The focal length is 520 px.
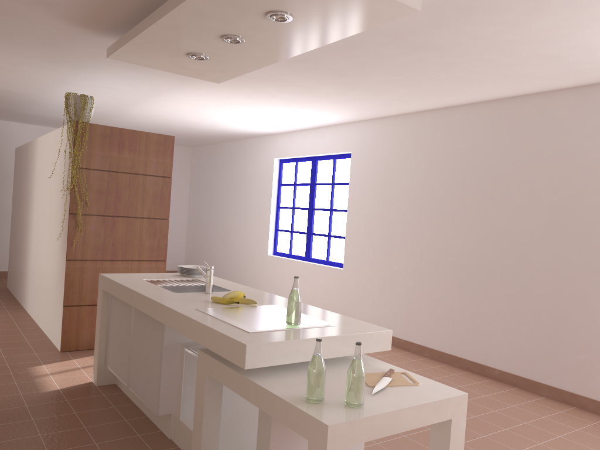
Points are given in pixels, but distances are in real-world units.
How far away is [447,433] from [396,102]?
12.0 ft

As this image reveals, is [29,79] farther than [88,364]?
Yes

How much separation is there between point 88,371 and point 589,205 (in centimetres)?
408

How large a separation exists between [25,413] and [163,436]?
3.00ft

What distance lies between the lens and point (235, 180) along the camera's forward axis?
8.61m

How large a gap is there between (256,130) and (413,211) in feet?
9.78

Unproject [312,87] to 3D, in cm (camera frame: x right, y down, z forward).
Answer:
(11, -125, 474)

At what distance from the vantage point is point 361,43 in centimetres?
347

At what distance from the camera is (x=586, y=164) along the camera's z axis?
4042mm

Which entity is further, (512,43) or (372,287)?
(372,287)

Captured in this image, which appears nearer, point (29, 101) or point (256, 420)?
point (256, 420)

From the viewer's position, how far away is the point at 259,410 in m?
2.22

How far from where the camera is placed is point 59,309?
181 inches

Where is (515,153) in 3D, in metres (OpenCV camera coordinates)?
(1.88, -0.62, 4.54)

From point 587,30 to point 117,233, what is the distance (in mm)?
3919

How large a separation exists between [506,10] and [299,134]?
4551mm

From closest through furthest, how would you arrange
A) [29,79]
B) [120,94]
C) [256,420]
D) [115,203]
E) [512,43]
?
1. [256,420]
2. [512,43]
3. [115,203]
4. [29,79]
5. [120,94]

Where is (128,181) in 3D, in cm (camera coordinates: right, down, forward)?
(-157, -40, 474)

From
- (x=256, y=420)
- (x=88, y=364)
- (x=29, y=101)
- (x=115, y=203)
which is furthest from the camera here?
(x=29, y=101)

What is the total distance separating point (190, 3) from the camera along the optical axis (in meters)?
2.64

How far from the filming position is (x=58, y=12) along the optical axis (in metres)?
3.29

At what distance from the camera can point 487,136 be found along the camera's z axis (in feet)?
15.7

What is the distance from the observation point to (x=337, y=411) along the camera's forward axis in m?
1.83
